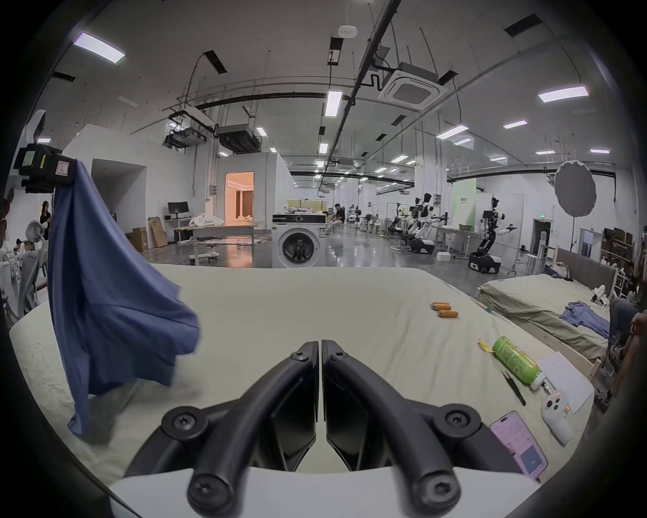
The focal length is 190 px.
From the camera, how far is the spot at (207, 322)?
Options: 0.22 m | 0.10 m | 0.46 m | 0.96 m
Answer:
0.46 m
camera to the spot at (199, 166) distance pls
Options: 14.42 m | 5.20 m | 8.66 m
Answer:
5.20 m
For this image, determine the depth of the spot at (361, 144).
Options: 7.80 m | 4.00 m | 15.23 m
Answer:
7.80 m
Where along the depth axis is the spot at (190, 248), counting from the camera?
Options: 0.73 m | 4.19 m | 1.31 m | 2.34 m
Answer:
4.19 m
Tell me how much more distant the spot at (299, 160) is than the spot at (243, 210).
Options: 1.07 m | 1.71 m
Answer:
1.07 m
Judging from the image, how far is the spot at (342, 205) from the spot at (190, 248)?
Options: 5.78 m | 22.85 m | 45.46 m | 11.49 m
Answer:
5.78 m
